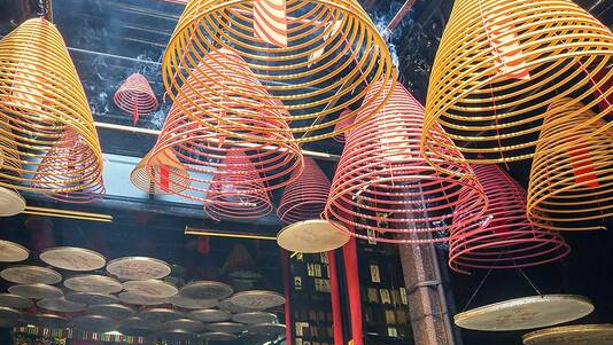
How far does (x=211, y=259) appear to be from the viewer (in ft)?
26.0

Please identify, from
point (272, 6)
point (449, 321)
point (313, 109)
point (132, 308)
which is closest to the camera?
point (272, 6)

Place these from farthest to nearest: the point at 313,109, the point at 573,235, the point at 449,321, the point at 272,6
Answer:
the point at 313,109 > the point at 573,235 > the point at 449,321 > the point at 272,6

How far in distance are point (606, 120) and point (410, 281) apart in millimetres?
1772

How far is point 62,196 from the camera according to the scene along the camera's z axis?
17.2 feet

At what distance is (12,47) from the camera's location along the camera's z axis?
88.9 inches

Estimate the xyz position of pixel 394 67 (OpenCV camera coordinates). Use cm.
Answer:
(27, -32, 168)

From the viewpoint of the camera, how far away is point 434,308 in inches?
160

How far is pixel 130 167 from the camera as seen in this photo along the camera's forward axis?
5805mm

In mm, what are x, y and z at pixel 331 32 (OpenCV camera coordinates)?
(86, -489, 1935)

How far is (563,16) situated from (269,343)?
1066 cm

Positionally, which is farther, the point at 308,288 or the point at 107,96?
the point at 308,288

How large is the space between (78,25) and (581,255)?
4.85 metres

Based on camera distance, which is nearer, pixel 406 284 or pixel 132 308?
pixel 406 284

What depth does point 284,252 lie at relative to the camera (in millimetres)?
7566

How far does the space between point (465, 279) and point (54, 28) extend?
3456 mm

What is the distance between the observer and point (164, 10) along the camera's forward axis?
16.3 feet

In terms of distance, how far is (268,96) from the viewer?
238 cm

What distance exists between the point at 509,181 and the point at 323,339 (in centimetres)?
430

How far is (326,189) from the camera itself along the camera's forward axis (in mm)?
4822

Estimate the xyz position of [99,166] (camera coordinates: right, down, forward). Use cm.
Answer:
(-86, -2, 230)

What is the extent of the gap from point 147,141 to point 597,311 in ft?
14.9

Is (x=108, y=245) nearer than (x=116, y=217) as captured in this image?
No
